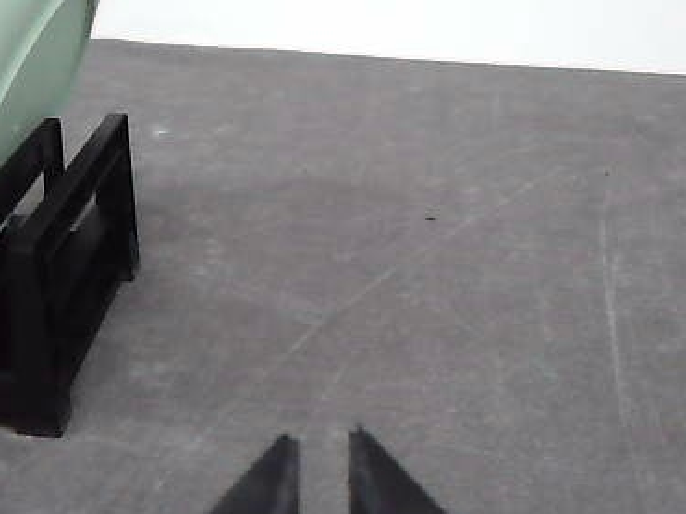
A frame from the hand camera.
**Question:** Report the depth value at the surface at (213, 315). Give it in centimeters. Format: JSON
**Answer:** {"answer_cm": 36.9}

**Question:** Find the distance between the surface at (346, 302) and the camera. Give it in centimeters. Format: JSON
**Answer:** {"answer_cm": 38.5}

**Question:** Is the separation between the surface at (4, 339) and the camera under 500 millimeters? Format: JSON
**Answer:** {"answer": true}

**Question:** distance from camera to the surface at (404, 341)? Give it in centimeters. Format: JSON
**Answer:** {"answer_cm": 36.2}

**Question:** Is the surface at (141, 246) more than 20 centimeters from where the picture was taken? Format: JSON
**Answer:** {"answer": true}

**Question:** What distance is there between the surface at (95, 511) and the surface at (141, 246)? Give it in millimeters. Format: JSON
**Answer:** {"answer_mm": 172}

